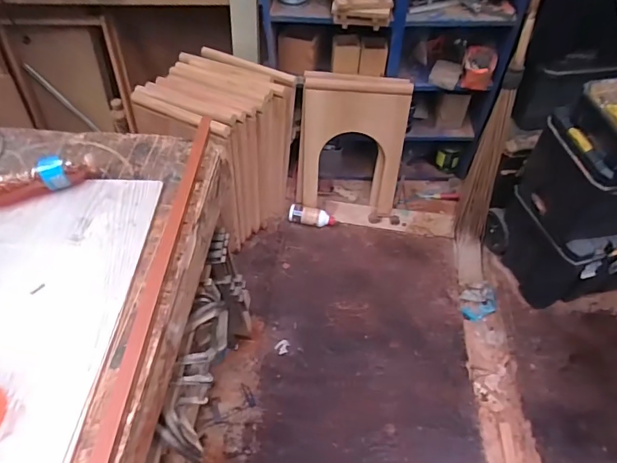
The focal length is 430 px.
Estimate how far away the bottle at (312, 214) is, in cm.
179.9
